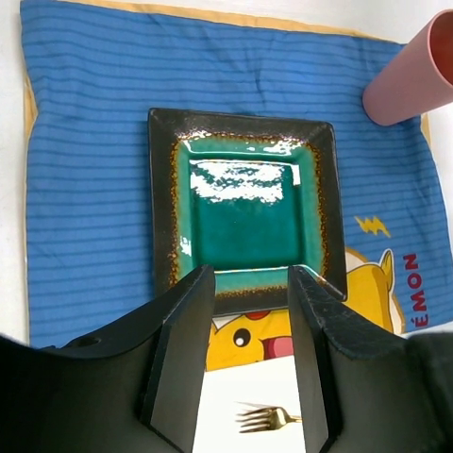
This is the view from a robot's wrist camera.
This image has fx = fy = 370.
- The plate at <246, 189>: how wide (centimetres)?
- 20.4 centimeters.
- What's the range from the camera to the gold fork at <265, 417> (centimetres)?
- 38.3 centimeters.
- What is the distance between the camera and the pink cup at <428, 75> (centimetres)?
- 36.1 centimeters.
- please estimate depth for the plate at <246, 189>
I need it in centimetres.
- 39.5 centimeters.
